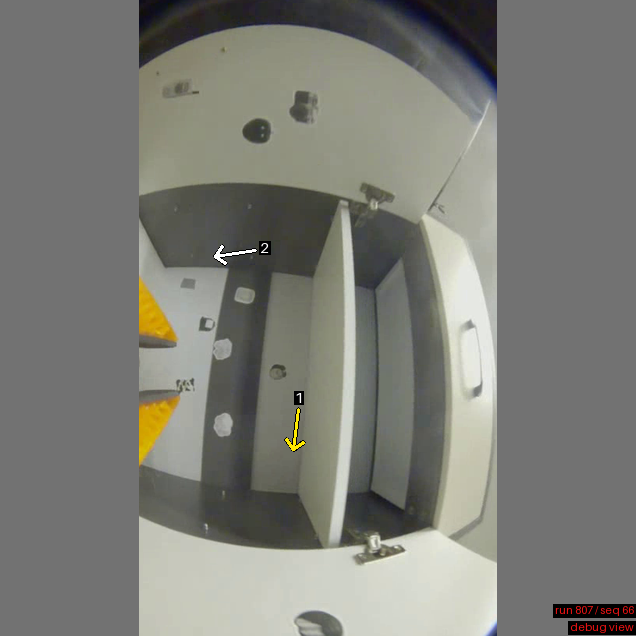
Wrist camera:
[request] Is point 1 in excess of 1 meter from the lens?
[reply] no
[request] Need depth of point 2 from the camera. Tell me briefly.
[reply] The camera is separated from point 2 by 0.524 meters.
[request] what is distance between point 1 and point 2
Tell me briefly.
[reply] The vector from point 1 to point 2 has a length of 0.478 meters.
